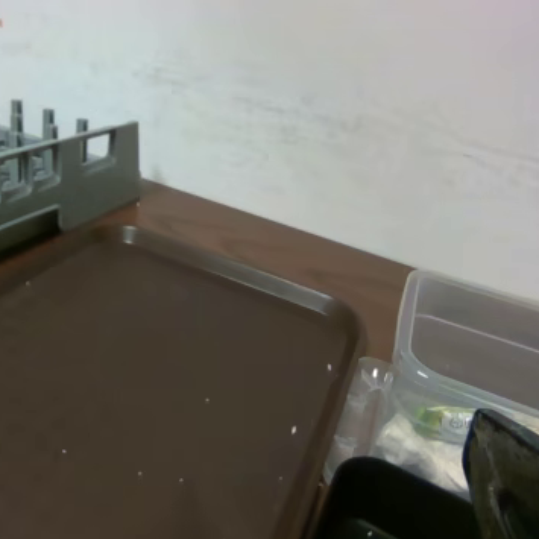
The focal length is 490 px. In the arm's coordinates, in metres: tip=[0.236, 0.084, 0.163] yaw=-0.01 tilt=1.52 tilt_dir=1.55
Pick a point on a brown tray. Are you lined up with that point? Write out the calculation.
Brown tray: pixel (148, 366)
Where the gripper would land if lowered straight down: below the image
Offset right in the image ≈ -0.033 m
Offset up in the image ≈ 0.220 m
Image right, in the arm's axes = (cos(yaw), sin(yaw)) = (cos(-0.01), sin(-0.01)) = (1.000, -0.010)
Image up, in the arm's axes = (-sin(yaw), cos(yaw)) = (0.010, 1.000)
Move = offset right * image right + offset up * image up = -0.033 * (1.000, -0.010) + 0.220 * (0.010, 1.000) = (-0.031, 0.220) m
Target = tip + move = (0.236, 0.084) + (-0.031, 0.220) = (0.205, 0.304) m
Length of the move = sqrt((-0.031)^2 + 0.220^2) = 0.222 m
Lined up (within 0.02 m)? 0.222 >= 0.02, so no
